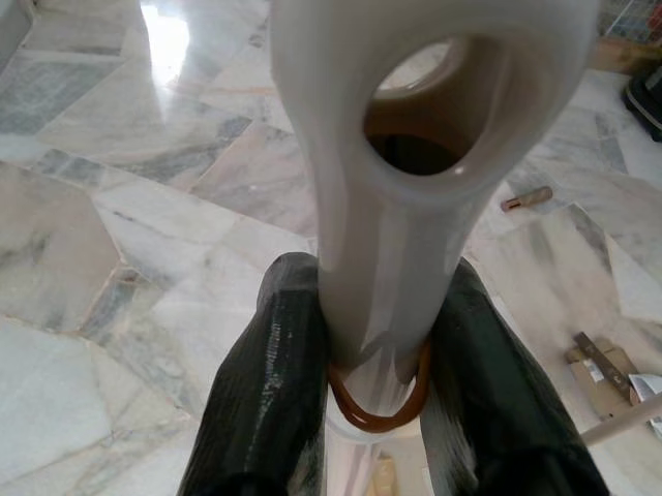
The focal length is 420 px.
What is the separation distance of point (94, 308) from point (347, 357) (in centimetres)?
88.2

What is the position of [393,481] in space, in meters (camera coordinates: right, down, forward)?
(0.101, 0.406, 0.729)

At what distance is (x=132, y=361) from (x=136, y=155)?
0.503 metres

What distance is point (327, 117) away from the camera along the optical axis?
6.5 cm

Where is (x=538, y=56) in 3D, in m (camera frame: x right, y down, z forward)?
(0.030, -0.028, 0.062)

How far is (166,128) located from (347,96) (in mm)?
1131

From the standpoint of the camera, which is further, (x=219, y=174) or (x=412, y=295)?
(x=219, y=174)

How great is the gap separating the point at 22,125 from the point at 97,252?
413 mm

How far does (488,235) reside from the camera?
3.503 ft

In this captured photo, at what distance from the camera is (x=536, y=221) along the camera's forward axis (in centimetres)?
113.3

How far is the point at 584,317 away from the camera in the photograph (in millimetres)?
997

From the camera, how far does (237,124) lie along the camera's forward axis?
44.07 inches

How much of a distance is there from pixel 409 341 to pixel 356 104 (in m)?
0.038

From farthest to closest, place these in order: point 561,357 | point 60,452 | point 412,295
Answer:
1. point 561,357
2. point 60,452
3. point 412,295

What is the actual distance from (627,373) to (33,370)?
119.6 cm

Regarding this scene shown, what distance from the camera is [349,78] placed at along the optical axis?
2.40 inches

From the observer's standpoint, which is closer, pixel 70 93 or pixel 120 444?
pixel 120 444

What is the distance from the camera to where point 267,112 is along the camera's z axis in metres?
1.161

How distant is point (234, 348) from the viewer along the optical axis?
0.217 ft

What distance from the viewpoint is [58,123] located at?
1.022m

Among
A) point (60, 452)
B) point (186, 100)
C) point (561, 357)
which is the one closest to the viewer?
point (60, 452)

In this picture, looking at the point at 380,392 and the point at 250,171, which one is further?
the point at 250,171

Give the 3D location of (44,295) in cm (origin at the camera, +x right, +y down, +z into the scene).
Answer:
(-56.1, 9.3, 81.3)
